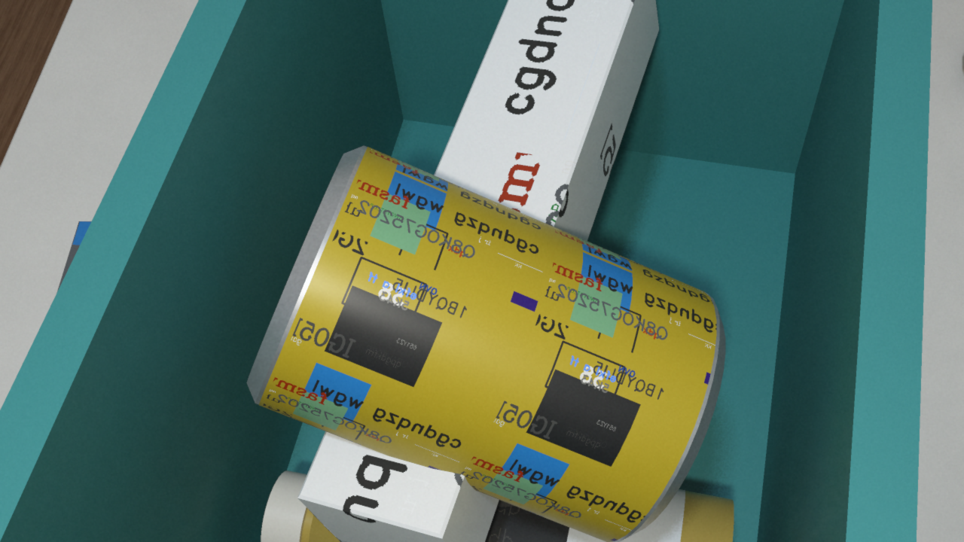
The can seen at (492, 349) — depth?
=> 273 millimeters
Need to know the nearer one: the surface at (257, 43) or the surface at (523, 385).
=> The surface at (523, 385)
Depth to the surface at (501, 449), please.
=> 281 millimeters
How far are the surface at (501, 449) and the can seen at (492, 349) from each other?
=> 26 millimeters
